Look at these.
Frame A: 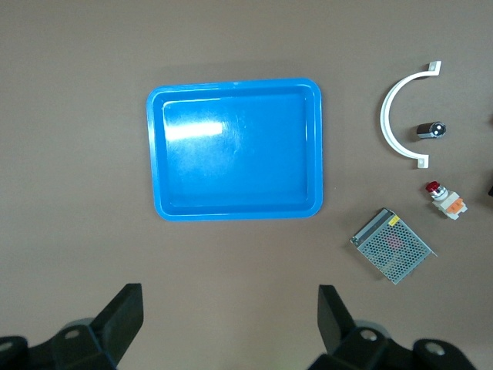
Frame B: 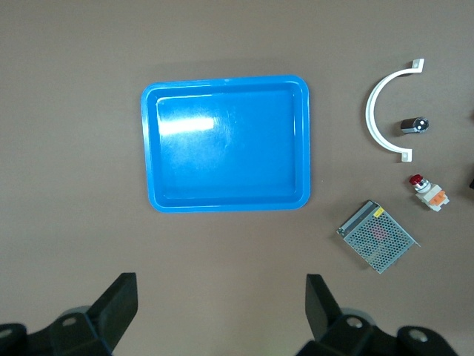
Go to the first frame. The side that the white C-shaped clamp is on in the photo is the right.
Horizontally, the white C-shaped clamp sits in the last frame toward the right.
